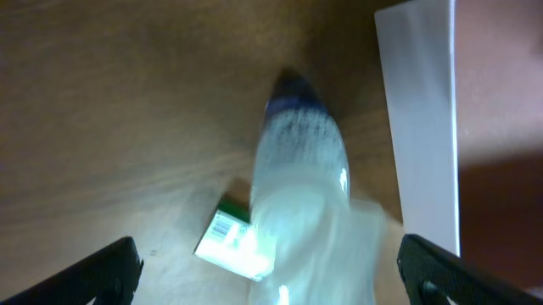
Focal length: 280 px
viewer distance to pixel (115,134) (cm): 24
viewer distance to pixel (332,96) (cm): 21
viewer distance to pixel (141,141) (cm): 24
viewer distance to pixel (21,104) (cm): 23
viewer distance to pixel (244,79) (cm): 21
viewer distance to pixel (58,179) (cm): 26
